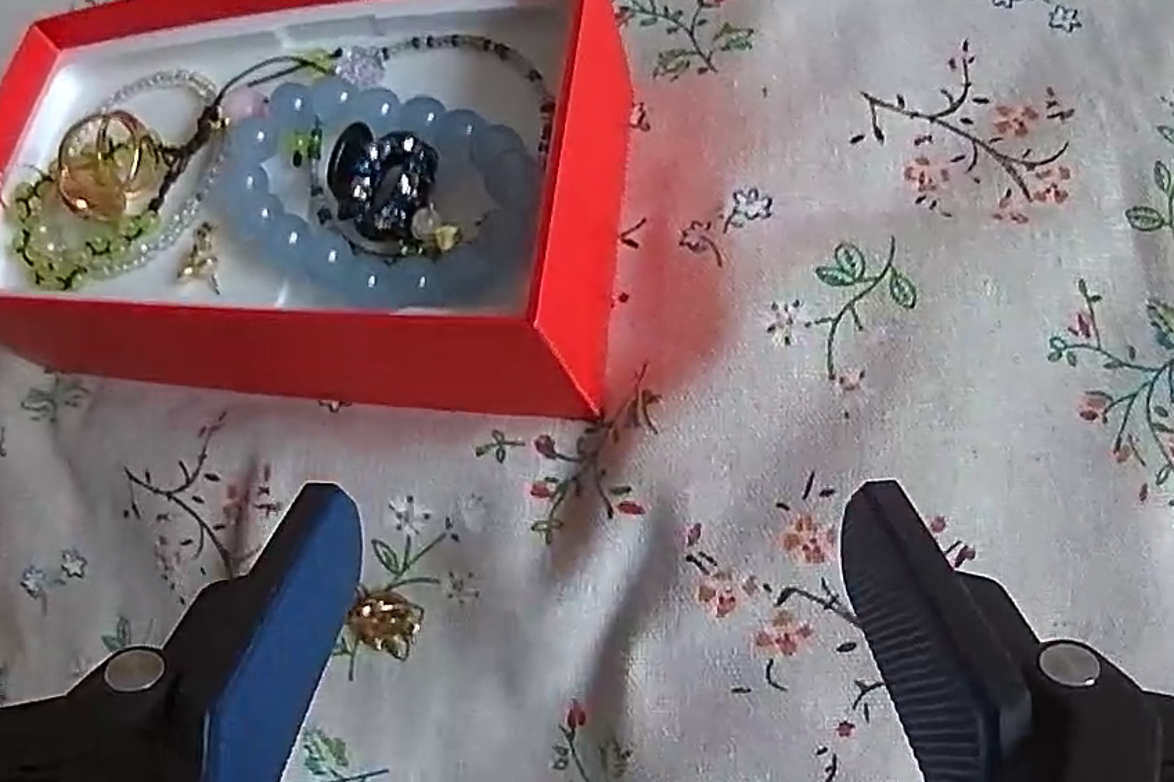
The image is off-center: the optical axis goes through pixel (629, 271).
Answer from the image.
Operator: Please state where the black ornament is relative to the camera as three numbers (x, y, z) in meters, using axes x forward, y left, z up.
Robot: (0.171, 0.047, 0.021)
